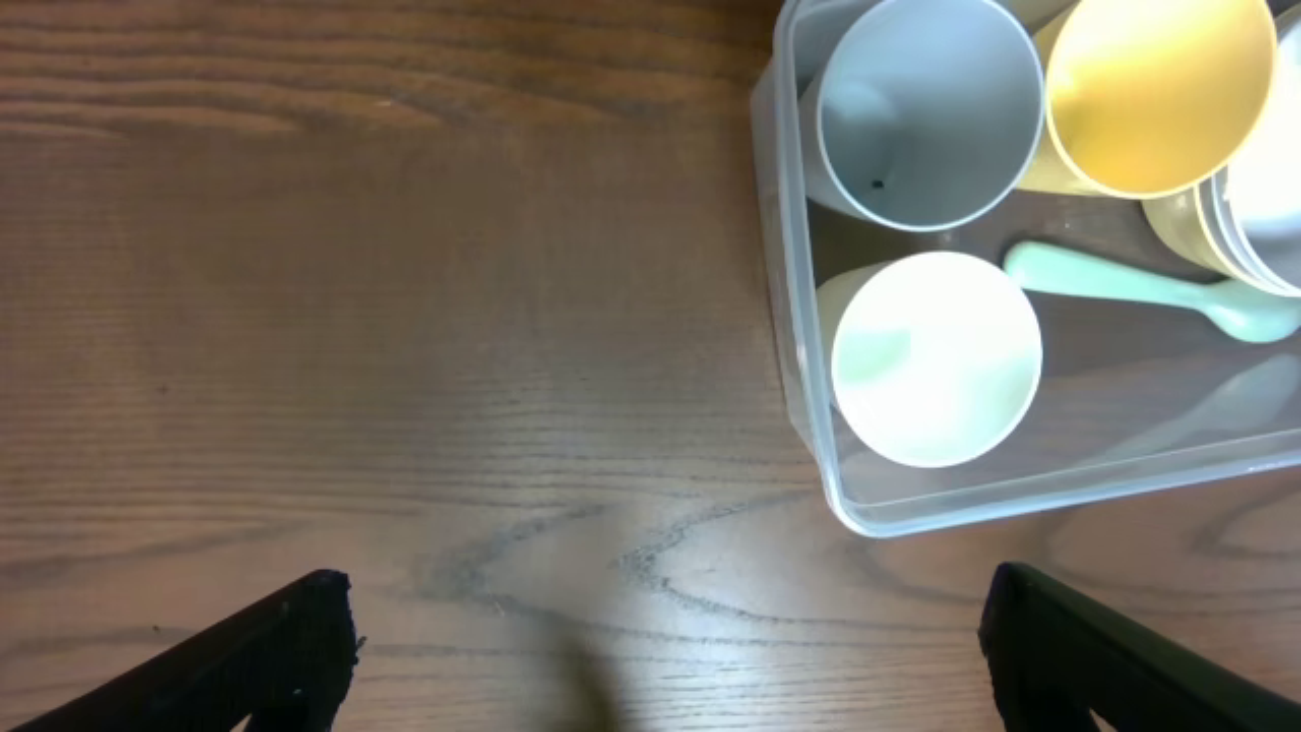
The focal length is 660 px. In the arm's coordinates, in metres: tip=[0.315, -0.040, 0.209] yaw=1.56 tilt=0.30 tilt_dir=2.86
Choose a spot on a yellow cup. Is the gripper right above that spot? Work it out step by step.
Yellow cup: at (1159, 64)
Where the gripper would land: (616, 360)
Offset right in the picture ~ 0.194 m
Offset up in the picture ~ 0.119 m
Picture right, in the arm's axes = (cos(yaw), sin(yaw)) = (cos(1.56), sin(1.56)) = (0.011, 1.000)
Picture up, in the arm's axes = (-sin(yaw), cos(yaw)) = (-1.000, 0.011)
Move = offset right * picture right + offset up * picture up = 0.194 * (0.011, 1.000) + 0.119 * (-1.000, 0.011) = (-0.117, 0.195) m
New position = tip + move = (0.315, -0.040) + (-0.117, 0.195) = (0.198, 0.155) m
Length of the move = sqrt((-0.117)**2 + 0.195**2) = 0.227 m
Lined up (within 0.02 m)? 0.227 >= 0.02, so no
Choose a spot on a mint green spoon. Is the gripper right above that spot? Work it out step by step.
Mint green spoon: at (1257, 316)
Where the gripper would land: (616, 360)
Offset right in the picture ~ 0.304 m
Offset up in the picture ~ 0.023 m
Picture right, in the arm's axes = (cos(yaw), sin(yaw)) = (cos(1.56), sin(1.56)) = (0.011, 1.000)
Picture up, in the arm's axes = (-sin(yaw), cos(yaw)) = (-1.000, 0.011)
Move = offset right * picture right + offset up * picture up = 0.304 * (0.011, 1.000) + 0.023 * (-1.000, 0.011) = (-0.020, 0.304) m
New position = tip + move = (0.315, -0.040) + (-0.020, 0.304) = (0.295, 0.264) m
Length of the move = sqrt((-0.020)**2 + 0.304**2) = 0.305 m
Lined up (within 0.02 m)? 0.305 >= 0.02, so no
